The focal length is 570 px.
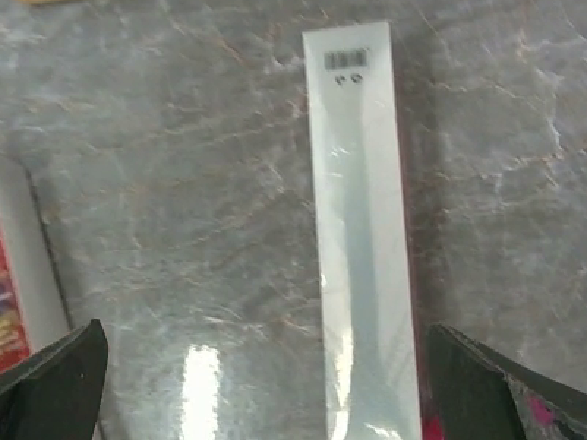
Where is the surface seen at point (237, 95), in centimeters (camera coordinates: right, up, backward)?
(-3.2, 7.1, -33.5)

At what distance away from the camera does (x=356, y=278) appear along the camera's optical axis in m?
0.244

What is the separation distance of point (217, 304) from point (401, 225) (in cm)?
11.7

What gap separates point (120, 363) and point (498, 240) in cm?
21.3

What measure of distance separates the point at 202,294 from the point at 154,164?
0.272ft

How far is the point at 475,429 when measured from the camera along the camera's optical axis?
114 mm

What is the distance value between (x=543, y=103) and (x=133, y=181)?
22.9 cm

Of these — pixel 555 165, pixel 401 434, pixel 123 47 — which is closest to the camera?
pixel 401 434

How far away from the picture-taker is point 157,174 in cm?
33.3

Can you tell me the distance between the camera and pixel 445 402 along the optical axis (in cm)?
13.2

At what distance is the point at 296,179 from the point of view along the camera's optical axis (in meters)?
0.319

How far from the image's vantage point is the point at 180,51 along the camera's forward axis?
348 millimetres

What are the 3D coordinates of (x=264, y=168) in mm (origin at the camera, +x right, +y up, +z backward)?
(-16, 28, -323)

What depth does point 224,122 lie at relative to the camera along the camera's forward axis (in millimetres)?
333

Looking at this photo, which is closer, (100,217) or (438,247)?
(438,247)

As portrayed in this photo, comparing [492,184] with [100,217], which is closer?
[492,184]

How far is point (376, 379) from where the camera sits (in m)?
0.233

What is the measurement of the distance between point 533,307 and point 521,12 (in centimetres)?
15.9

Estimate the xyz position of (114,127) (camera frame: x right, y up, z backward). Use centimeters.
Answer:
(-10.7, 5.5, -34.5)

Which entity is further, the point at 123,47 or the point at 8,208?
the point at 123,47

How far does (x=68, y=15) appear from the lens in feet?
1.206

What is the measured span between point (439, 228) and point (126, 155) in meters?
0.184

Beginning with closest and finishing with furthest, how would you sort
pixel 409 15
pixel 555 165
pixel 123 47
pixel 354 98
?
pixel 354 98, pixel 555 165, pixel 409 15, pixel 123 47
